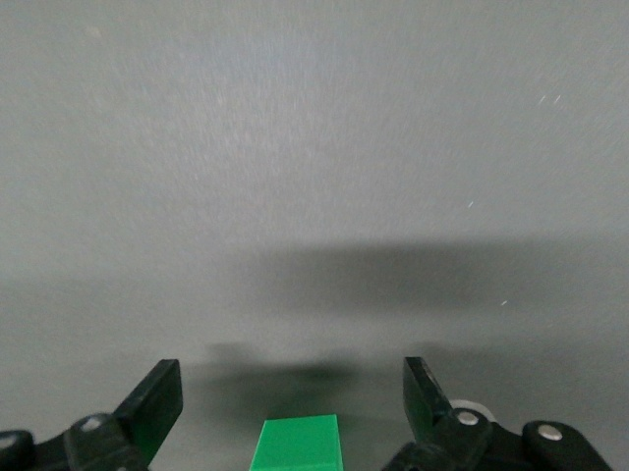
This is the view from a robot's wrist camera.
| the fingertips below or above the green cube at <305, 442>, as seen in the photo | above |
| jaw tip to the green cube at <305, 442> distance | 2.7 centimeters |
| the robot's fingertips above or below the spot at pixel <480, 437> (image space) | above |
